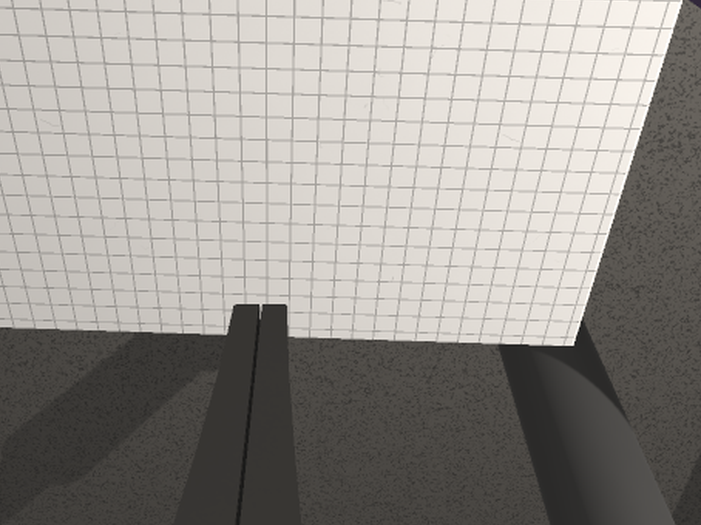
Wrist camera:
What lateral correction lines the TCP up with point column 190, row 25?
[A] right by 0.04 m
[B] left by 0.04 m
B
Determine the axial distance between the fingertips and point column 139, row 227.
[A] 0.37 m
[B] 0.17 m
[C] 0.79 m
B
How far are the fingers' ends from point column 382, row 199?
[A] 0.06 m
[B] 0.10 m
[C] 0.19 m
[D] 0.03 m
C
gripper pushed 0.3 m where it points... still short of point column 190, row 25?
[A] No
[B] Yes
A
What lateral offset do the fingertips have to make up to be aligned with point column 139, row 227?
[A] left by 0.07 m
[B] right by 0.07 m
A
